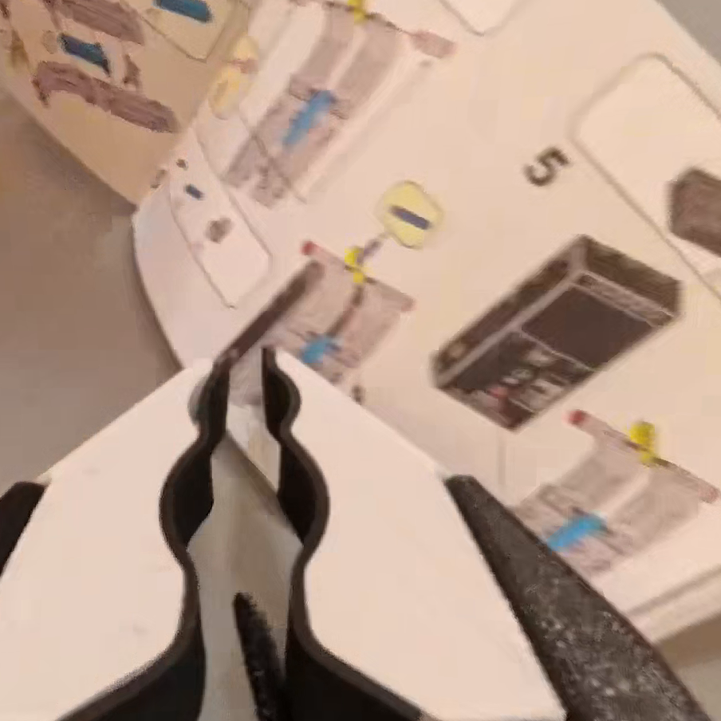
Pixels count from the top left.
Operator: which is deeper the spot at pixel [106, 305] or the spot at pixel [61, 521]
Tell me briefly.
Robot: The spot at pixel [106, 305] is further.
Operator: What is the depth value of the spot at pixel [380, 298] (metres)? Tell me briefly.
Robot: Close to 0.158 metres.
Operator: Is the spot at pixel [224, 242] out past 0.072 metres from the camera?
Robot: Yes.
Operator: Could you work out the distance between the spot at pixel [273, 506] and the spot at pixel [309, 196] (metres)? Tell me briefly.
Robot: I'd say 0.083 metres.
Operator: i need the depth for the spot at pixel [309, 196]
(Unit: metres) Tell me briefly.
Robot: That's 0.166 metres.
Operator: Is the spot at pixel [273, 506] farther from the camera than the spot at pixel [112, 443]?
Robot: Yes.
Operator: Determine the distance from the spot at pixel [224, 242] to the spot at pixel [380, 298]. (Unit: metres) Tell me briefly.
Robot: 0.051 metres
